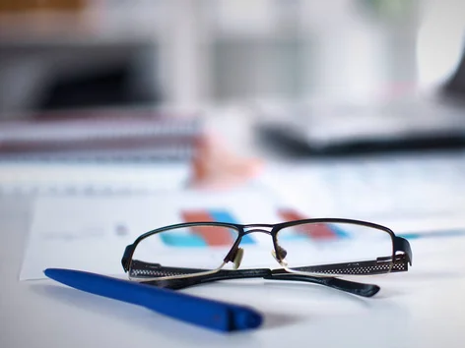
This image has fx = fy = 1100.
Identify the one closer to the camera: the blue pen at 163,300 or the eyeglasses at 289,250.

the blue pen

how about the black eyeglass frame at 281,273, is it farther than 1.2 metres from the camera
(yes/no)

no

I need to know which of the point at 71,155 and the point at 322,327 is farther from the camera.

the point at 71,155

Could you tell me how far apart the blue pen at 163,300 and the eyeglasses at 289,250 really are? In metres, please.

0.111 metres

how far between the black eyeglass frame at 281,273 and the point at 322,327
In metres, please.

0.056 metres

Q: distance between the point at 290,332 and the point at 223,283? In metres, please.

0.065 metres

